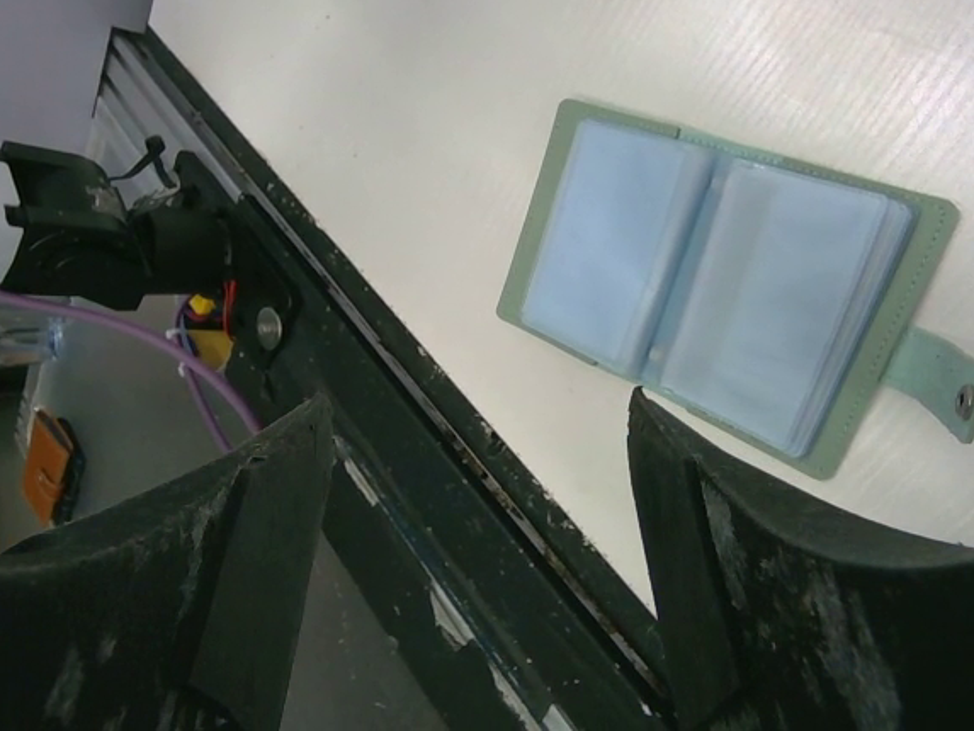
Prompt: How far is the green cover at pixel (937, 216) located from the card holder at pixel (745, 281)?
Response: 6.3 cm

Prompt: How wide must the gripper open to fit around the card holder at pixel (745, 281)?
Response: 10.1 cm

Prompt: How long do you think the card holder at pixel (745, 281) is?
Response: 16.2 cm

Prompt: Which is farther out, the green cover at pixel (937, 216) or the card holder at pixel (745, 281)?
Response: The card holder

